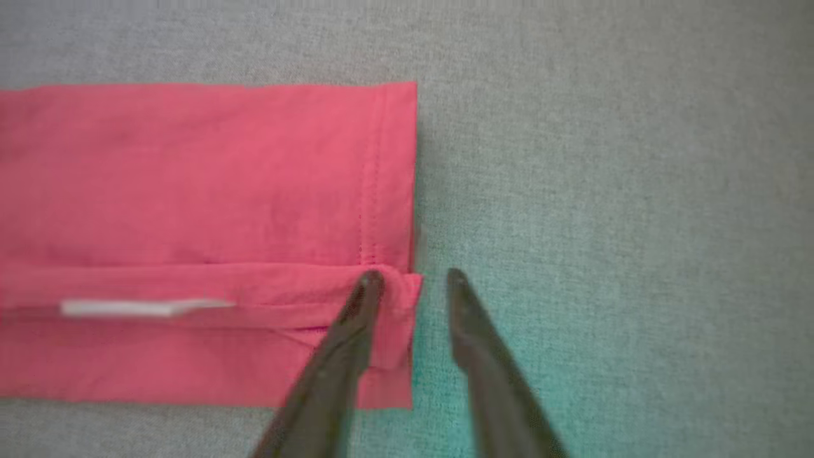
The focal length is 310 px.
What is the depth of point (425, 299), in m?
0.119
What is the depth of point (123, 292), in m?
0.107
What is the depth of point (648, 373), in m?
0.114
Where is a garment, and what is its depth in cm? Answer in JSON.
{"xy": [213, 193], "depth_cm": 11.8}
